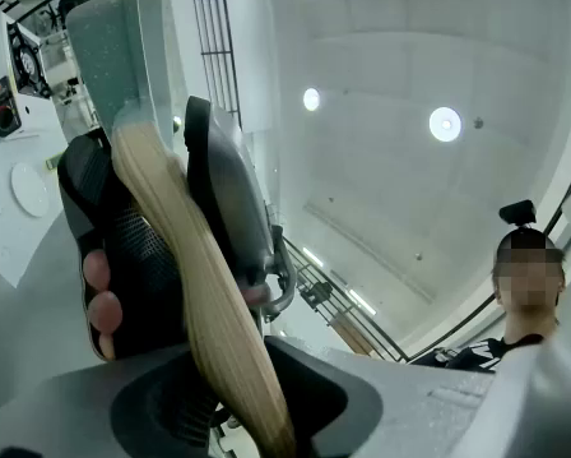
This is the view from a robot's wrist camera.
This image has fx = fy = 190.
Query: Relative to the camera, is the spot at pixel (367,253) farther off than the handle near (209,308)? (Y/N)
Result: Y
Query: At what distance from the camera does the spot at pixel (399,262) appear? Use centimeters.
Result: about 449.9 cm
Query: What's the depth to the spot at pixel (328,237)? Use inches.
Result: about 234.3 in
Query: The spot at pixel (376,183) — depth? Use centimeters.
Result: about 442.6 cm
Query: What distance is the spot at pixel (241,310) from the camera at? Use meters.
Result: about 0.076 m
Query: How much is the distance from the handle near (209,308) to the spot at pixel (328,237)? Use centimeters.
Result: about 603.4 cm
